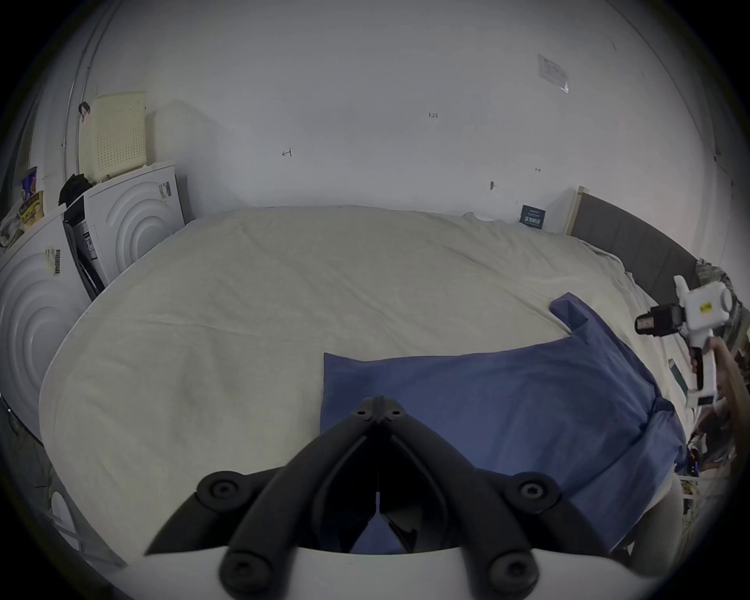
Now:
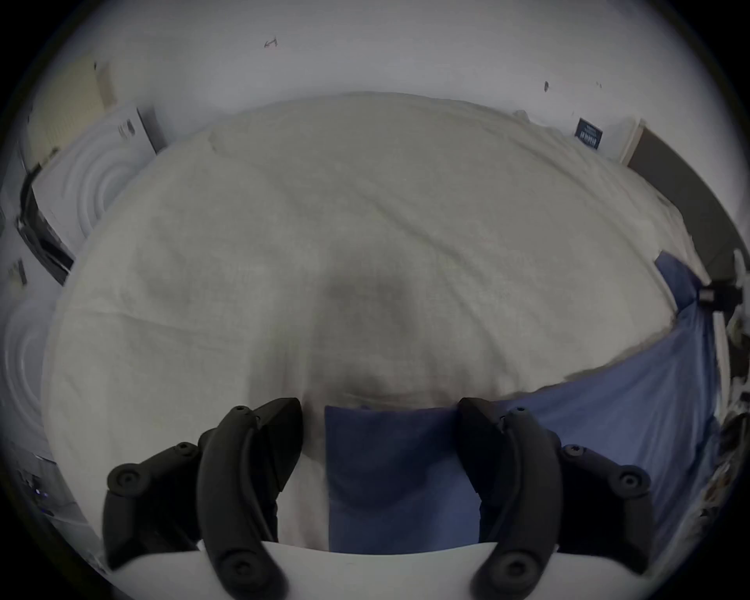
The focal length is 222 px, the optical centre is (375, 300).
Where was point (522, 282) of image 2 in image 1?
[413, 322]
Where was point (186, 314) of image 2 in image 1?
[264, 329]
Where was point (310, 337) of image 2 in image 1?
[324, 337]
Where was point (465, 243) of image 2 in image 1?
[388, 308]
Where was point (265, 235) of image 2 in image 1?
[303, 302]
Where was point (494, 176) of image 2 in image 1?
[415, 276]
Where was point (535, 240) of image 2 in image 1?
[427, 305]
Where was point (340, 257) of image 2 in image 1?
[336, 313]
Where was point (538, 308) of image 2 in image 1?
[420, 331]
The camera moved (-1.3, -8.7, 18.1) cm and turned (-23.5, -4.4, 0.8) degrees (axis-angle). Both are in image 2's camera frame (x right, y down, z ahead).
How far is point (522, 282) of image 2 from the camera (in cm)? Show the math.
In image 1: (413, 322)
Lens distortion: too large to triangulate
Estimated depth: about 11.9 cm
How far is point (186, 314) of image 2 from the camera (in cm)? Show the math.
In image 1: (264, 329)
Lens distortion: too large to triangulate
Estimated depth: about 10.9 cm
